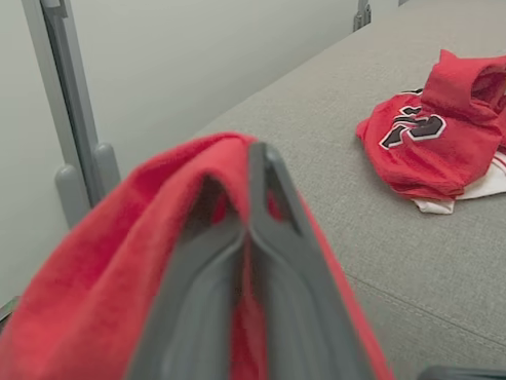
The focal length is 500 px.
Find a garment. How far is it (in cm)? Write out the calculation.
Pixel: (448, 156)
Edges: (451, 211), (461, 59)
Size in the image = sqrt((461 - 451)**2 + (211 - 59)**2) = 152 px
True size ~ 14.4 cm
Distance = focal length * true size / size in the image = 500 * 14.4 / 152 = 47.4 cm
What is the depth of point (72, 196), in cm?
83.5
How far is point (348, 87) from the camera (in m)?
0.710
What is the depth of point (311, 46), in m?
1.431
